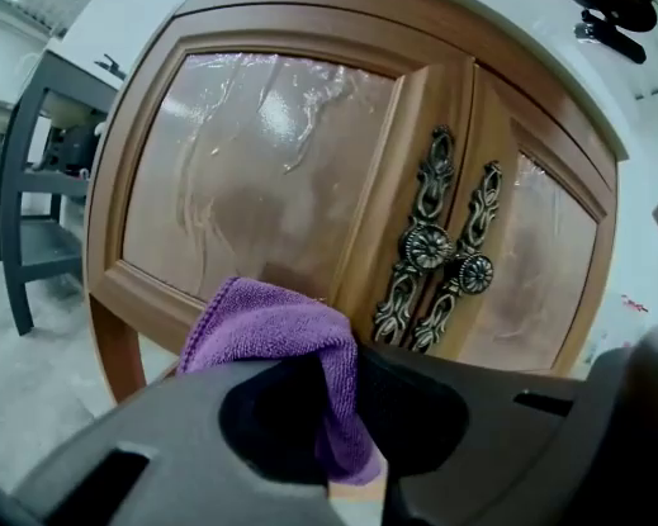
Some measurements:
What's the depth to the spot at pixel (422,99)?
Options: 3.6 in | 10.1 in | 6.0 in
3.6 in

The spot at pixel (384,301) to the spot at pixel (363,202), how far?
Options: 14.9 in | 8.1 in | 2.4 in | 4.4 in
2.4 in

which one closer to camera, the spot at pixel (273,232) or the spot at pixel (332,331)?
Options: the spot at pixel (332,331) | the spot at pixel (273,232)
the spot at pixel (332,331)

Where along the depth axis is the spot at pixel (184,160), counting from the camera?
Options: 2.3 in | 3.9 in
3.9 in

What's the distance to the spot at pixel (306,221) from the camera position?
Options: 4.4 in | 1.4 in | 7.9 in | 2.5 in
4.4 in

Between the spot at pixel (422,99) and the spot at pixel (306,221), how far is it?
Options: 4.4 in | 2.1 in
4.4 in

In this picture, how far from the camera is the spot at pixel (363,202)?
Options: 2.9 in | 4.3 in
4.3 in

What's the range from the camera to the spot at pixel (384,301)?
Options: 2.7 in | 4.3 in | 1.6 in
4.3 in

